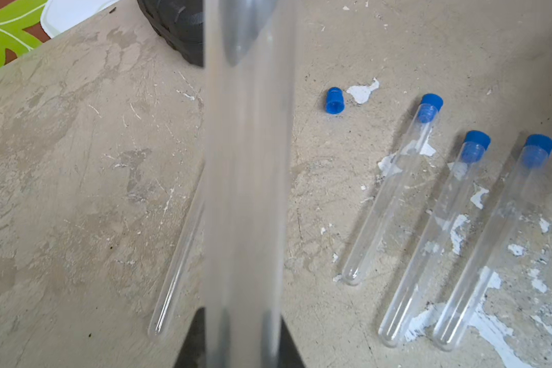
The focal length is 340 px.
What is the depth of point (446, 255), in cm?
23.5
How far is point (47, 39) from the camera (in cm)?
48.1
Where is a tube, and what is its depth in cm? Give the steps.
Position in the image: (464, 301)
Opposite edges: (441, 348), (545, 136)
Apparent size = √((545 − 441)² + (348 − 136)²) = 236 px
Real size ≈ 15.8 cm
Depth = focal length × real size / apparent size = 340 × 15.8 / 236 = 22.8 cm
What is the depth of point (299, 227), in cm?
26.5
